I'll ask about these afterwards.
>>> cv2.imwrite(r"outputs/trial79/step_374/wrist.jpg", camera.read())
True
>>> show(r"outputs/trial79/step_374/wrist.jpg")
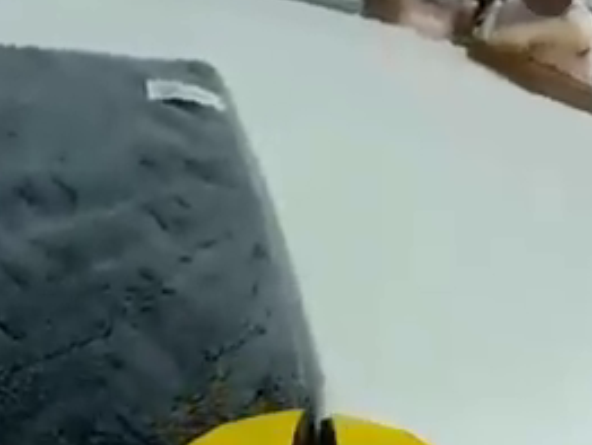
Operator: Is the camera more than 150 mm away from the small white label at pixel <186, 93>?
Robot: yes
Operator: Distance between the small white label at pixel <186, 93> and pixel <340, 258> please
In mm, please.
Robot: 172
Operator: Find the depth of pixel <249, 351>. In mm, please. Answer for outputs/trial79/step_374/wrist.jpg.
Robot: 141
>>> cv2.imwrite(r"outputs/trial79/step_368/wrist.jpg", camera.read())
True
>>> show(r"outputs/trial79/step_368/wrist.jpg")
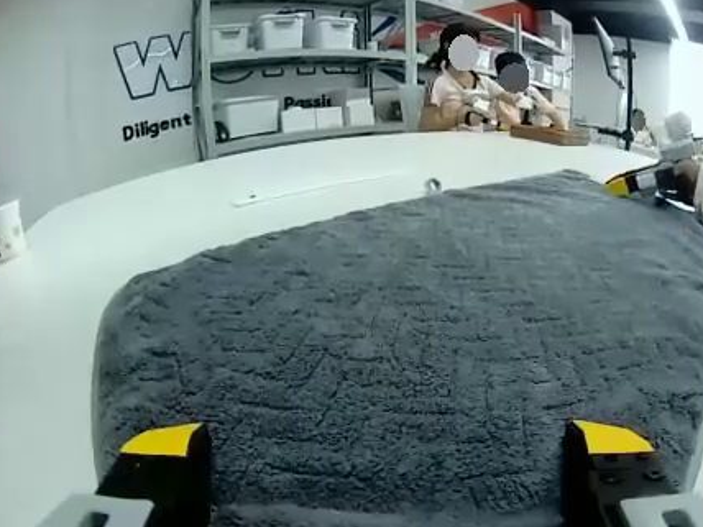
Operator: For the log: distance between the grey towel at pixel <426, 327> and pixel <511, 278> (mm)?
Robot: 81
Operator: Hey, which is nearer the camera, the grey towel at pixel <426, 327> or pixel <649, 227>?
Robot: grey towel at pixel <426, 327>
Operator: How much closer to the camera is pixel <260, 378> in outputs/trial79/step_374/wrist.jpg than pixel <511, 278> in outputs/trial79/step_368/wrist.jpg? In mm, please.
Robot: 76
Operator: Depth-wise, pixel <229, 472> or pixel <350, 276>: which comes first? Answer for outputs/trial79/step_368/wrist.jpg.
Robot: pixel <229, 472>
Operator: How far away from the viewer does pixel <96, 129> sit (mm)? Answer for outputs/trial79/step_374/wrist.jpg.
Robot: 234
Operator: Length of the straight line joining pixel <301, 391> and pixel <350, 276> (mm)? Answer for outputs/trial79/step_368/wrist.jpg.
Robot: 99
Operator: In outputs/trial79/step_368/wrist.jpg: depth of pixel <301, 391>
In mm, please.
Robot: 135
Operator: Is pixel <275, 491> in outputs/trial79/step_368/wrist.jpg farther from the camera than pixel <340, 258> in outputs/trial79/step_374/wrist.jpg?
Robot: no
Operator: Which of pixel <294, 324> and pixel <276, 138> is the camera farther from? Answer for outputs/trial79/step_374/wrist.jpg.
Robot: pixel <276, 138>
